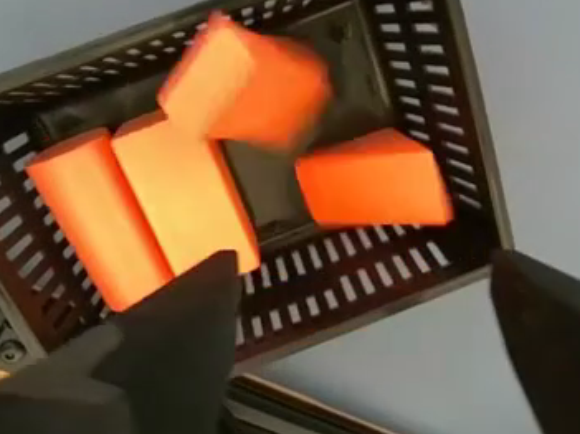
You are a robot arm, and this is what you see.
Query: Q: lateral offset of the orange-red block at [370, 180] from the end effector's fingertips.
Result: 0.8 cm right
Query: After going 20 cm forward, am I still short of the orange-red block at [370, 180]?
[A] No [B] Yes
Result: A
